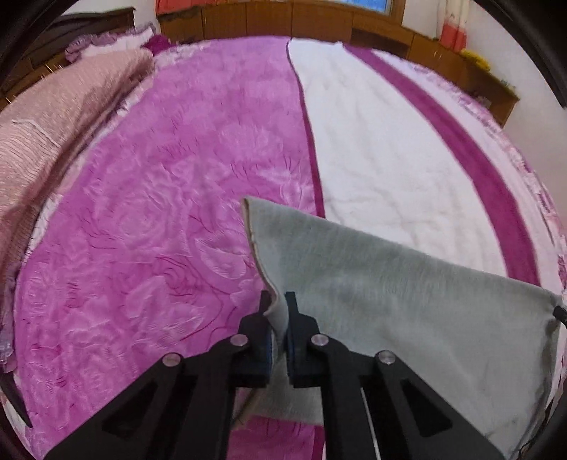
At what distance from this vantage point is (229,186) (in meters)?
0.219

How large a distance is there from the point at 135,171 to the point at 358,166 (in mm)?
283

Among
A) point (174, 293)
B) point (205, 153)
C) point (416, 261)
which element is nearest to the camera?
point (416, 261)

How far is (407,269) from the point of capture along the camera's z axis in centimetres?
12.9

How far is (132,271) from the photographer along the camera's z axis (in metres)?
0.171

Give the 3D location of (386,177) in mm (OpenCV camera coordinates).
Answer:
(133, -76, 226)

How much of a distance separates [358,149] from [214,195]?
189mm

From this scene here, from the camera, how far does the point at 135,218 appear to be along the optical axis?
0.656 feet

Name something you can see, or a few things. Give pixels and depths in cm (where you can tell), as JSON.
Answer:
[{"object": "pink pillow", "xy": [53, 117]}, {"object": "grey-green pants", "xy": [407, 301], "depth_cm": 12.4}]

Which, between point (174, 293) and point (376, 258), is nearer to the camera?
point (376, 258)

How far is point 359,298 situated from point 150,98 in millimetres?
530

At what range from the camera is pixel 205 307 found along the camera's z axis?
0.531 ft

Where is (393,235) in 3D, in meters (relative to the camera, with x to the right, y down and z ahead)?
(0.117, -0.006, 0.190)

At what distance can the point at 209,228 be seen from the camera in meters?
0.196

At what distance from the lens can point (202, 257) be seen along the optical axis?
183mm

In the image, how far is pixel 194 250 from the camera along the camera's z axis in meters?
0.186

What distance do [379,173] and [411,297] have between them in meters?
0.163

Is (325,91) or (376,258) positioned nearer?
(376,258)
